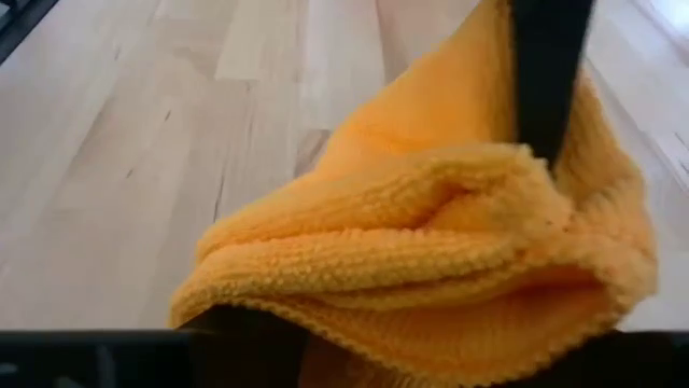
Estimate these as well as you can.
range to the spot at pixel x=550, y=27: 6.2 cm
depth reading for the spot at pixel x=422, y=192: 6.1 cm
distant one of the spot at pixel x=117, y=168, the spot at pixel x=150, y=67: the spot at pixel x=150, y=67
